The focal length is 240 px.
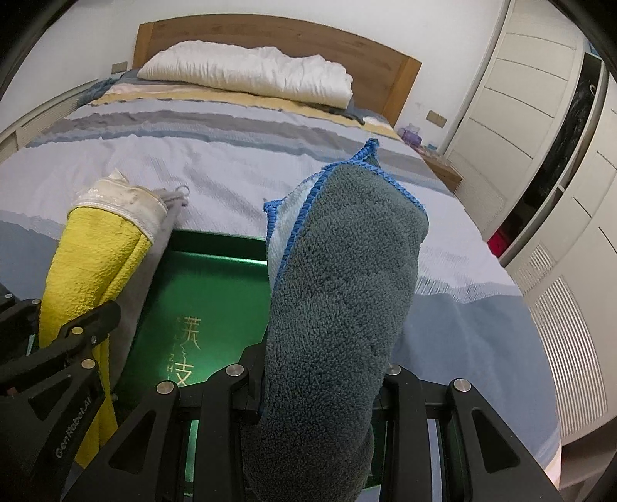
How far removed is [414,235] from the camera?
0.267 feet

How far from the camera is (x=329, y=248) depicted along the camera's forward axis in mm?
72

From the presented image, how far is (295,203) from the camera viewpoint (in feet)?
0.286

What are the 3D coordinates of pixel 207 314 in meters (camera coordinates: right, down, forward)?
(-0.070, 0.034, 0.162)

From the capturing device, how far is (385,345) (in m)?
0.066

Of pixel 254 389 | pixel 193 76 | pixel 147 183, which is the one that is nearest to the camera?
pixel 254 389

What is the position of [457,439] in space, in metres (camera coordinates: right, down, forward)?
(0.044, 0.049, 0.044)

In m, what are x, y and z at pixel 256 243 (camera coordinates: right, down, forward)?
(-0.038, -0.019, 0.188)

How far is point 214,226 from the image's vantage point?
0.692ft

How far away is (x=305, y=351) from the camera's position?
0.209 ft

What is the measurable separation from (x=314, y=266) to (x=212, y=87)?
0.940 m

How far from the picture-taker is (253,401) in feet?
0.212

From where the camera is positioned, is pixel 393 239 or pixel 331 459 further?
pixel 393 239

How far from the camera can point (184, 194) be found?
22.8 cm

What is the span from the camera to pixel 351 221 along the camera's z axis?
0.246 feet

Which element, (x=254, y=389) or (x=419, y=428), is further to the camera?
(x=254, y=389)

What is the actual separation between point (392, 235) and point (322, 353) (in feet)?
0.144

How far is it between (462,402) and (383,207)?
0.071 meters

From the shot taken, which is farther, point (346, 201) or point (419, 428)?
point (346, 201)

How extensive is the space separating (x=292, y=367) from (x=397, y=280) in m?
0.042

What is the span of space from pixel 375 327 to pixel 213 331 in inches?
4.93

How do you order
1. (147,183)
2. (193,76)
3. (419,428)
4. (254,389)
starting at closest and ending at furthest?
(419,428) → (254,389) → (147,183) → (193,76)
